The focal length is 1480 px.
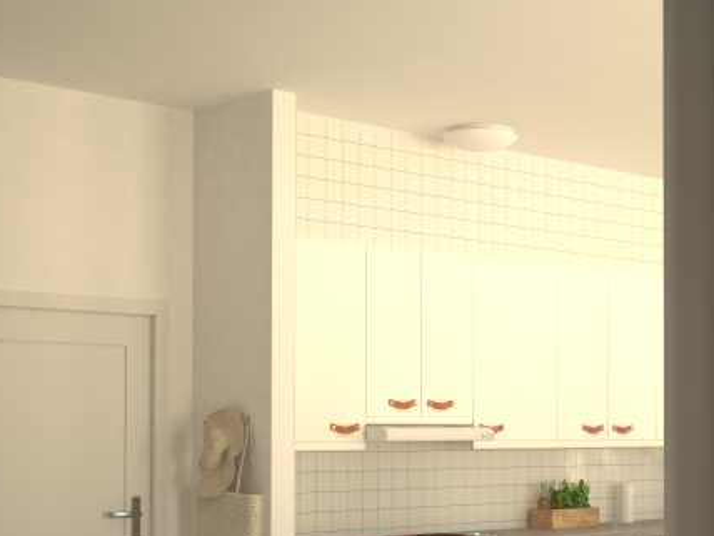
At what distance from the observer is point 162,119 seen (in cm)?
679

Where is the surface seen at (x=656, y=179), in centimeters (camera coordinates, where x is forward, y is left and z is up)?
(837, -170, 51)

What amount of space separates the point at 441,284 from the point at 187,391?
1370mm

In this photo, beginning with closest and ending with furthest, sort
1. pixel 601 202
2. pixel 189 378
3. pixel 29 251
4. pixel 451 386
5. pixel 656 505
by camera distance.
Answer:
pixel 29 251, pixel 189 378, pixel 451 386, pixel 601 202, pixel 656 505

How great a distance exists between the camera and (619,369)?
26.4 feet

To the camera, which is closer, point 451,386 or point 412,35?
point 412,35

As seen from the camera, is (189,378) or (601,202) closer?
(189,378)

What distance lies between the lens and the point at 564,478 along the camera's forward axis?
8.19 metres

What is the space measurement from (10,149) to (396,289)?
1856 mm

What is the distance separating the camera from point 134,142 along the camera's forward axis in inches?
263

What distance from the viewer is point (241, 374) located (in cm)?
646

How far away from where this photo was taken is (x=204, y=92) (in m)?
6.52

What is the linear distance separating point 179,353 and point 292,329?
0.64m

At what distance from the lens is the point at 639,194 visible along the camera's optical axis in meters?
8.27

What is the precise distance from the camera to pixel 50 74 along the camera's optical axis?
626 cm

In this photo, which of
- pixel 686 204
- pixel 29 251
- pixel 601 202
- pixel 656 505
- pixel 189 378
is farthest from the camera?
pixel 656 505

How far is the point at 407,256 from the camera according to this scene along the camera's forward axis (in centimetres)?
716

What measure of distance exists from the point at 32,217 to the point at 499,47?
6.89ft

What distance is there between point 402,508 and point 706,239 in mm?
6253

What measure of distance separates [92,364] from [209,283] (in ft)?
2.04

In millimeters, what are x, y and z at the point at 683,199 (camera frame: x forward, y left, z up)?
(1343, -298, 64)

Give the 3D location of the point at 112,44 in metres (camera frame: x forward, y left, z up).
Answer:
(5.76, 0.90, 0.82)

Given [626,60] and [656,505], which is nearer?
[626,60]
